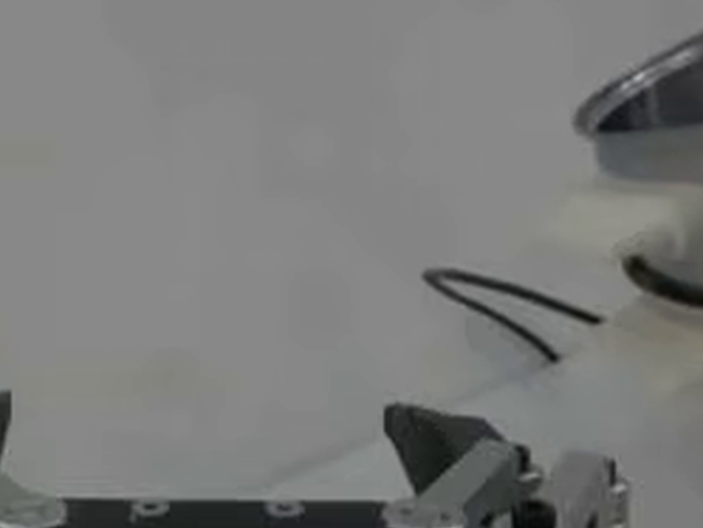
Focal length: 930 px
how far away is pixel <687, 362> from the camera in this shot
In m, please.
0.393 metres.
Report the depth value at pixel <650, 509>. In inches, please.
21.6 inches.
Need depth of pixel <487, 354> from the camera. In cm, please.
75.1 centimetres.
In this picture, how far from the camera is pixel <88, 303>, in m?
0.657 metres.
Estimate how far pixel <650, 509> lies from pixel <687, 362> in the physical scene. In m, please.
0.184 metres.
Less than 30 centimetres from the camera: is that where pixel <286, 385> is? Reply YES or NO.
NO.
